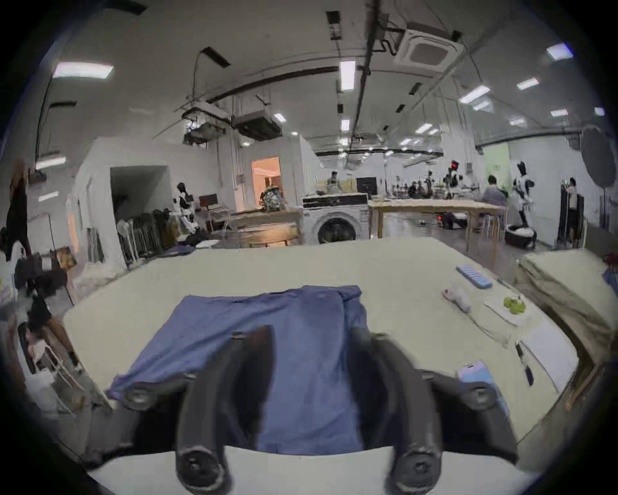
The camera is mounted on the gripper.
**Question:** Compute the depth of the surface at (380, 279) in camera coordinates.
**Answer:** Approximately 0.64 meters.

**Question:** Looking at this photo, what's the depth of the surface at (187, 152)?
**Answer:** Approximately 4.55 meters.

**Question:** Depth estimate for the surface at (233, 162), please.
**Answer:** Approximately 5.82 meters.

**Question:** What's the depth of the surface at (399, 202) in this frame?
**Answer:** Approximately 1.69 meters.

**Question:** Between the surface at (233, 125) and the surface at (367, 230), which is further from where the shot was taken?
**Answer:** The surface at (233, 125).

